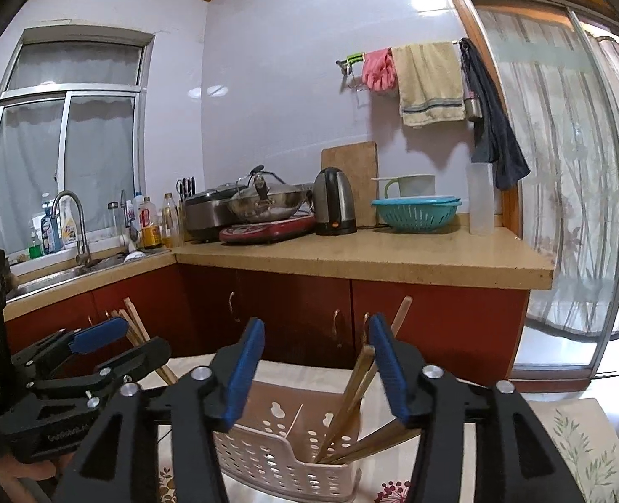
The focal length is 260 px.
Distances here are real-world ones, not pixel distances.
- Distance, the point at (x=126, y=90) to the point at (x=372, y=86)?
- ~1.550 metres.
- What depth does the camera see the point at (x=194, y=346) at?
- ~0.971 metres.
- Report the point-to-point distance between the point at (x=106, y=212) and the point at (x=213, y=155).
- ~0.803 metres.
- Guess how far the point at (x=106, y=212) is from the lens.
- ~1.233 metres.
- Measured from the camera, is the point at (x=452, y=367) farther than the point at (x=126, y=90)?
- No.
